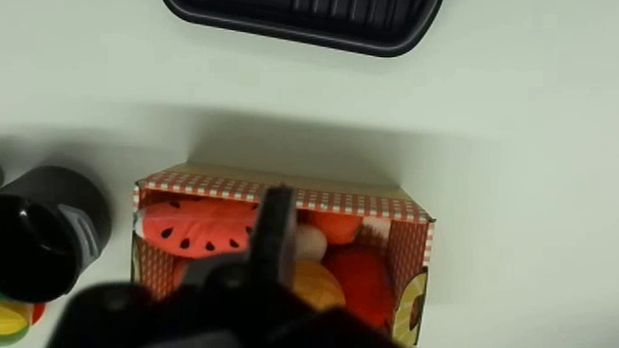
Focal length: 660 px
What's the distance between the spot at pixel (x=440, y=54) and the spot at pixel (x=549, y=207) in centimeters?
Answer:
19.4 centimeters
What is the depth value of the spot at pixel (x=32, y=10) in centimeters?
Answer:
62.1 centimeters
The spot at pixel (x=106, y=257) to the spot at pixel (x=237, y=210), how far in centimeters?
Answer:
21.1 centimeters
So how far away from us is the spot at pixel (x=444, y=66) in this picture in centimeters?
Answer:
61.0 centimeters
Not the pixel distance, the real one: how far is the spot at pixel (x=32, y=10) from the spot at pixel (x=444, y=66) in centimeters?
Answer:
38.7 centimeters
Which sits closer to the camera, the spot at pixel (x=237, y=210) or the spot at pixel (x=106, y=257), in this frame?
Answer:
the spot at pixel (x=237, y=210)
Give the depth of the spot at pixel (x=549, y=207) relative to the camera. Answer in centimeters.
Answer:
65.9 centimeters
Give the depth of the spot at pixel (x=469, y=163) relative to the camera. Answer in centimeters.
Answer:
64.7 centimeters
